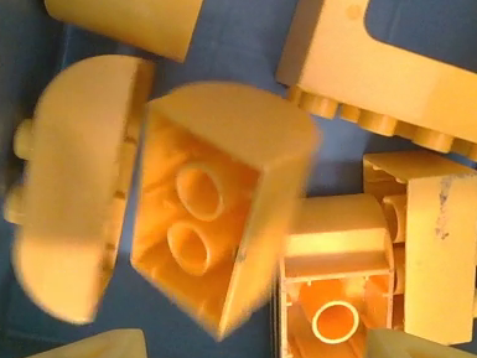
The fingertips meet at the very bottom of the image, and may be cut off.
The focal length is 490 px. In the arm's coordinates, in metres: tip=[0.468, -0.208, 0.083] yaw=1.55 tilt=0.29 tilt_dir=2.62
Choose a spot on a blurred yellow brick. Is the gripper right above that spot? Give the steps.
Blurred yellow brick: pixel (217, 211)
Spot straight below the gripper: (243, 314)
Gap right in the picture ≈ -0.006 m
Gap up in the picture ≈ 0.026 m
Picture right, in the arm's axes = (cos(yaw), sin(yaw)) = (cos(1.55), sin(1.55)) = (0.021, 1.000)
Picture up, in the arm's axes = (-sin(yaw), cos(yaw)) = (-1.000, 0.021)
Move = gap right × picture right + gap up × picture up = -0.006 × (0.021, 1.000) + 0.026 × (-1.000, 0.021) = (-0.026, -0.005) m
Goal = tip + move = (0.468, -0.208) + (-0.026, -0.005) = (0.442, -0.213) m
Length of the move = √((-0.026)² + (-0.005)²) = 0.026 m
Lined up (within 0.02 m)? 0.026 ≥ 0.02, so no
